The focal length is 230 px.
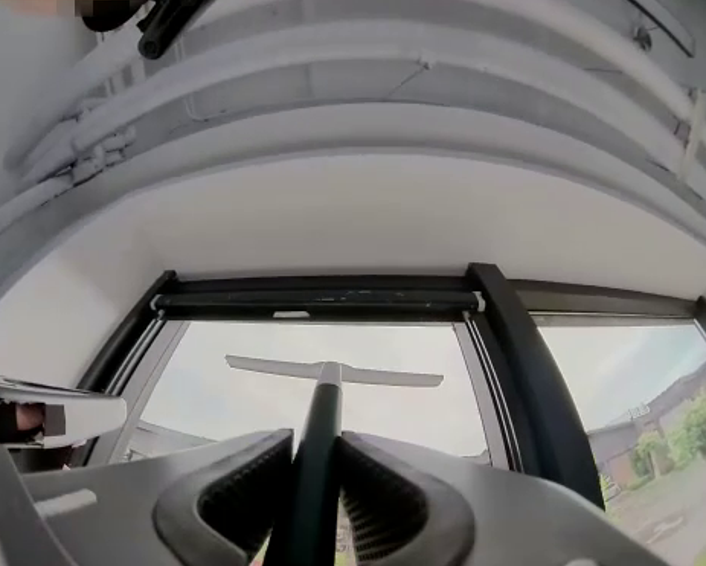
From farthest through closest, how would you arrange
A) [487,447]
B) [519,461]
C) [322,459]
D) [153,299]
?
[153,299] > [487,447] > [519,461] > [322,459]

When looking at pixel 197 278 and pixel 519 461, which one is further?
pixel 197 278

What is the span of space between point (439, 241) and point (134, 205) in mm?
719

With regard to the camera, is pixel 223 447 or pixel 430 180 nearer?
pixel 223 447

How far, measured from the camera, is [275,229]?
480mm

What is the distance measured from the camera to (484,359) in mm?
439

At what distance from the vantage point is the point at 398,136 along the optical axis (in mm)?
396

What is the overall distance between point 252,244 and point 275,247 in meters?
0.055

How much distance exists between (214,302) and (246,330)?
0.428 feet

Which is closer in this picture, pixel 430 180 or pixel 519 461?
pixel 519 461

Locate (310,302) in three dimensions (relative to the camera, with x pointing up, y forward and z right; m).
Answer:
(-0.039, 0.455, -0.086)

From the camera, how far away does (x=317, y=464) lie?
80 mm

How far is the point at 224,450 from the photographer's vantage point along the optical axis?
0.061m

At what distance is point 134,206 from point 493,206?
806 mm

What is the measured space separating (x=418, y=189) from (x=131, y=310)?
0.719 meters

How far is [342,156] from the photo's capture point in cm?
39.7

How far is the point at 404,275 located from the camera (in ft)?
1.823

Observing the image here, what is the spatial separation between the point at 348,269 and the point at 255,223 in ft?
0.766

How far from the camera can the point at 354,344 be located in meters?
0.520

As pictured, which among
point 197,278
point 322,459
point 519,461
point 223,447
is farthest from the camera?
point 197,278

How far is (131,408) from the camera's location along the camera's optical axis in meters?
0.320

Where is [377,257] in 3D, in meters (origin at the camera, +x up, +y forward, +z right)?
(0.059, 0.524, 0.055)

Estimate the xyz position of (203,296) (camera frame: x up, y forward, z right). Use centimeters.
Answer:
(-2.5, 48.2, -35.6)
